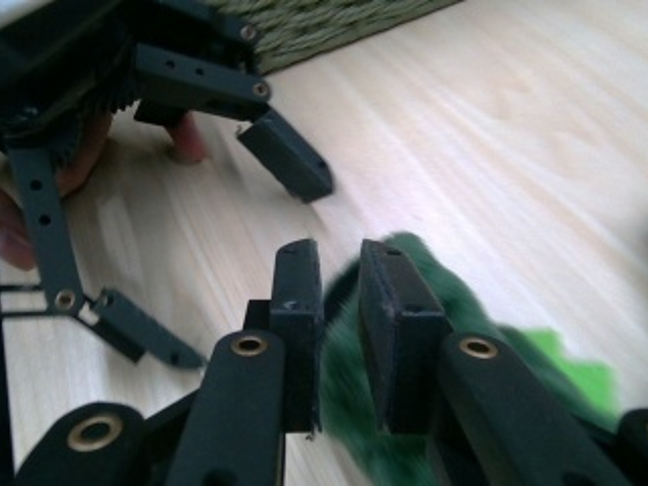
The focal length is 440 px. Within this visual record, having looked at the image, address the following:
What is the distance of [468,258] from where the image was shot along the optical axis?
0.174 metres

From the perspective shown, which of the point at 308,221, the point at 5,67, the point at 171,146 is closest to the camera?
the point at 5,67

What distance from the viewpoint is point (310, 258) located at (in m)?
0.093

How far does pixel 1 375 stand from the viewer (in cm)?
23.6

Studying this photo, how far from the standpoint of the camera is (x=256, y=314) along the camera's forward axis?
83 millimetres

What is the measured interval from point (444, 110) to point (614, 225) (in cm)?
8.9

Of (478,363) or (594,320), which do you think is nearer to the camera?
(478,363)

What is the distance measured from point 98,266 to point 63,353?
0.039 metres

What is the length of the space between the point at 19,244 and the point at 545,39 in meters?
0.263

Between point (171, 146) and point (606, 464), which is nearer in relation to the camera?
point (606, 464)

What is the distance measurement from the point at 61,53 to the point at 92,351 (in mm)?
106

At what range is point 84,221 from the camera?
0.197 m

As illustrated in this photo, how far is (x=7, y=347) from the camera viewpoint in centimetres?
16.5

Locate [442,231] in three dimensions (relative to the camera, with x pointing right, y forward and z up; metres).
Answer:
(0.047, 0.181, 0.004)

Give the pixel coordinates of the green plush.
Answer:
(454, 304)

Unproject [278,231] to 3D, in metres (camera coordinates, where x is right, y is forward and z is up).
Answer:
(-0.020, 0.186, 0.005)

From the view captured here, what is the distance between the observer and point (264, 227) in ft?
0.617

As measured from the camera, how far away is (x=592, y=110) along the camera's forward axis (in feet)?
0.691
